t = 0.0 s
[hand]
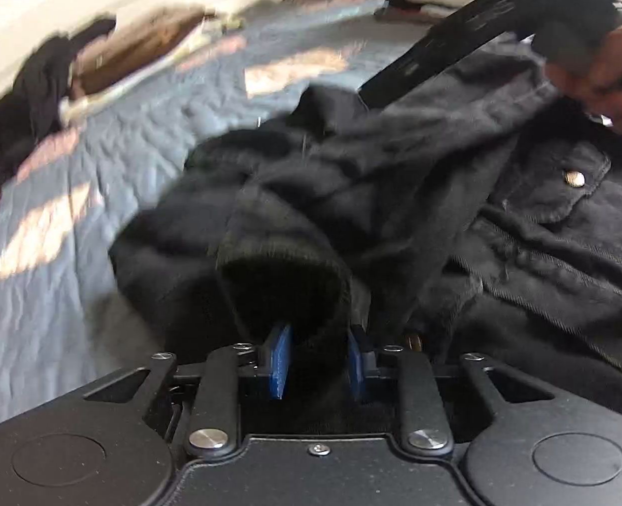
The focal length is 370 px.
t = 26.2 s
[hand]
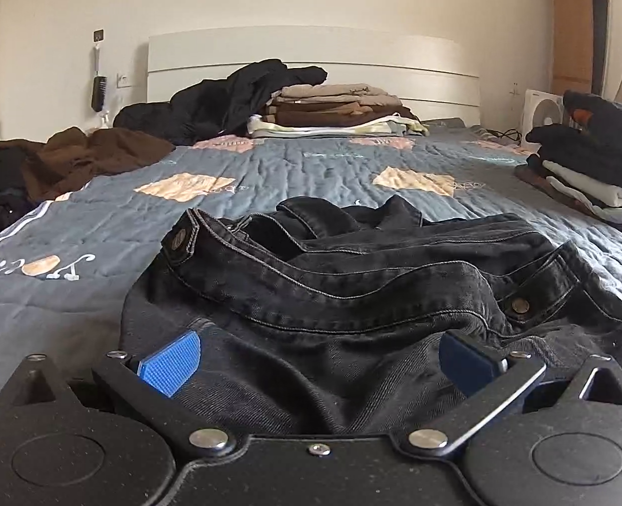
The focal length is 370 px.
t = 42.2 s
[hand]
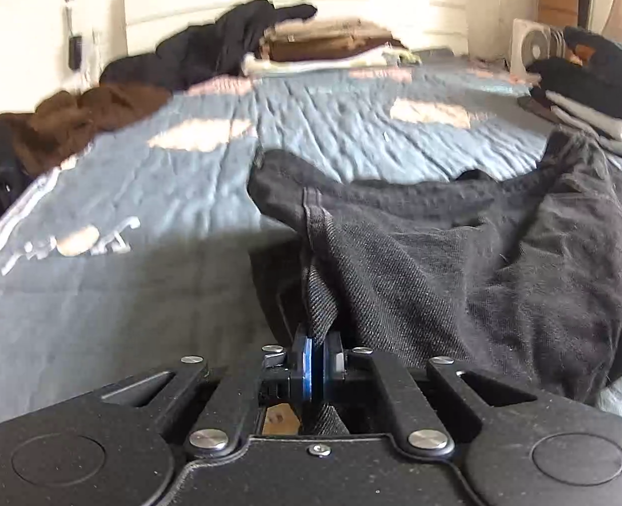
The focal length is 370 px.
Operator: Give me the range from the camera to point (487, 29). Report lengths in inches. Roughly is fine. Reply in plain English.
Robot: The distance between the lens and point (487, 29) is 63in.
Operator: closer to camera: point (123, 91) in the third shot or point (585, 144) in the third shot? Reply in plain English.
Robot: Depth-wise, of point (123, 91) in the third shot and point (585, 144) in the third shot, the nearer is point (585, 144) in the third shot.
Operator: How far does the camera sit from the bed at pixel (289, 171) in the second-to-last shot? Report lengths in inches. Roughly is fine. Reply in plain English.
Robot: Looking through the camera, the bed at pixel (289, 171) in the second-to-last shot is about 34in away.
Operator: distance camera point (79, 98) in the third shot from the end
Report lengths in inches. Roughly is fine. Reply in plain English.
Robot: The estimated depth of point (79, 98) in the third shot from the end from the camera is 34in.
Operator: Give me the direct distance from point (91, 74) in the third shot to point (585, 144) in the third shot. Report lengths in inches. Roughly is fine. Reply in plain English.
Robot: Going straight from point (91, 74) in the third shot to point (585, 144) in the third shot covers 77in.
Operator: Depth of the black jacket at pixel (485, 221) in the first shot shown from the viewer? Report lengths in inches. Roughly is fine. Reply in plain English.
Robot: The black jacket at pixel (485, 221) in the first shot shown appears at a camera distance of 10in.
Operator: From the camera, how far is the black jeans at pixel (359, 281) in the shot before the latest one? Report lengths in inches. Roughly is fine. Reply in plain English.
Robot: The black jeans at pixel (359, 281) in the shot before the latest one lies at roughly 13in from the camera.
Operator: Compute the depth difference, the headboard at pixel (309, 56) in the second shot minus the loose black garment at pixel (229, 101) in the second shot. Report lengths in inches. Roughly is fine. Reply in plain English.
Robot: The front-to-back separation from the loose black garment at pixel (229, 101) in the second shot back to the headboard at pixel (309, 56) in the second shot is 13in.
